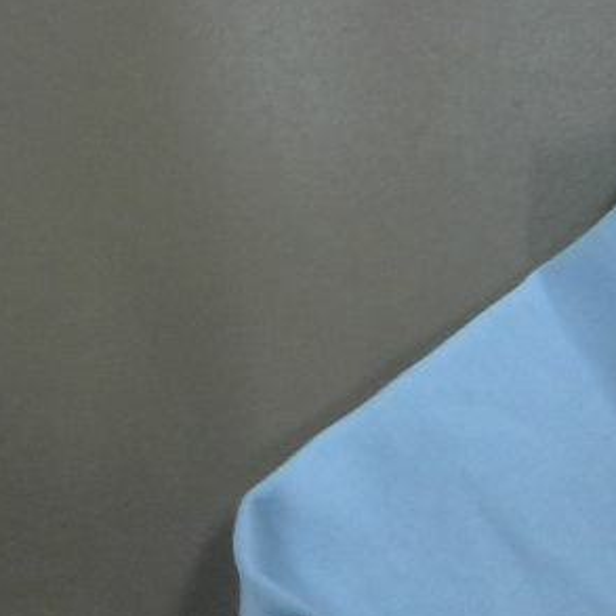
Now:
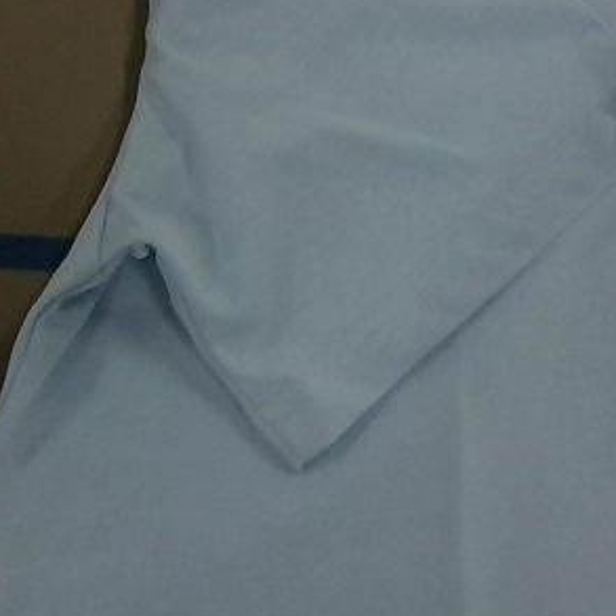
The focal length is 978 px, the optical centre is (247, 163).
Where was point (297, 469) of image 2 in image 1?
out of view
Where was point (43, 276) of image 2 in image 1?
out of view
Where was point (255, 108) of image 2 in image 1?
out of view
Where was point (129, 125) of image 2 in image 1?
out of view
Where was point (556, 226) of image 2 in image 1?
out of view
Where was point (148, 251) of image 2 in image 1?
out of view
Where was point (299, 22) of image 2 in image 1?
out of view
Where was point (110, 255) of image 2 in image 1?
out of view
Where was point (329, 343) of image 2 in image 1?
out of view
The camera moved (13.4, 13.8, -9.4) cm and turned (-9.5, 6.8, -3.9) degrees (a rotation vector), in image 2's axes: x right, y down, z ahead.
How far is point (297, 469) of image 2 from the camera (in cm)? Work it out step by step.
In image 1: out of view, so can't triangulate
Depth ≈ 27.8 cm
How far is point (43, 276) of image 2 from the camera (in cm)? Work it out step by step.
In image 1: out of view, so can't triangulate
Depth ≈ 27.5 cm
